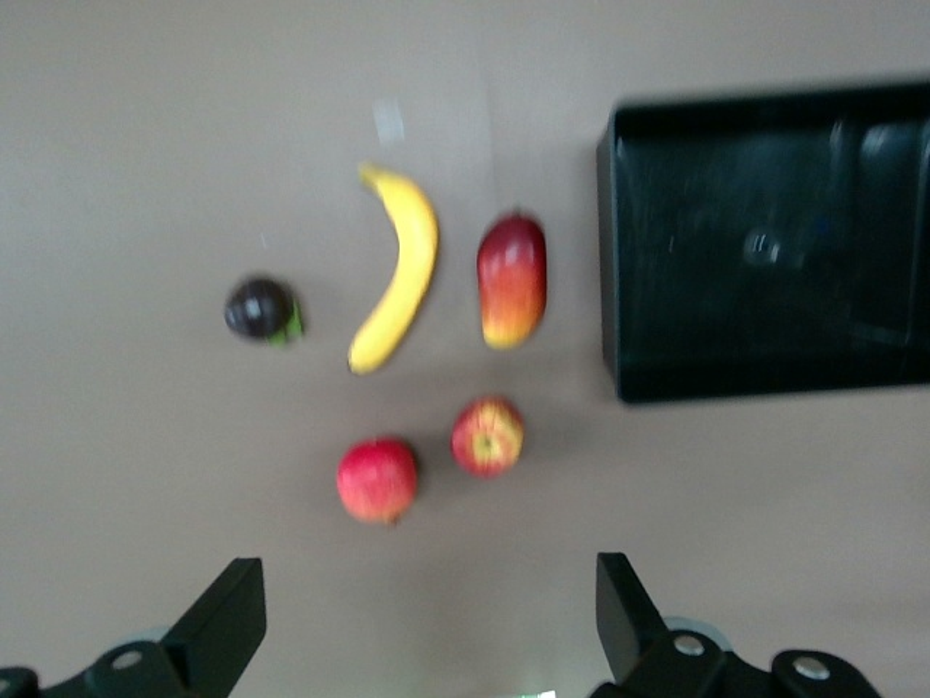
Input: Is the gripper to the right or left of the apple near x=488, y=425 in the image?
Output: left
Input: Considering the location of the red fruit near x=512, y=253, what displacement along the camera's left/right, up/down and forward/back would the banana near x=409, y=207 need to reach it? Measure in centimeters.
Output: right by 9 cm / down by 4 cm / back by 2 cm
Input: Does a 80 cm forward stroke of the gripper carry the fingertips past the apple near x=488, y=425? Return a boolean.
Output: true
Input: Up or down in the image: which way must the red fruit near x=512, y=253 move to reach the apple near x=488, y=425?
Output: down
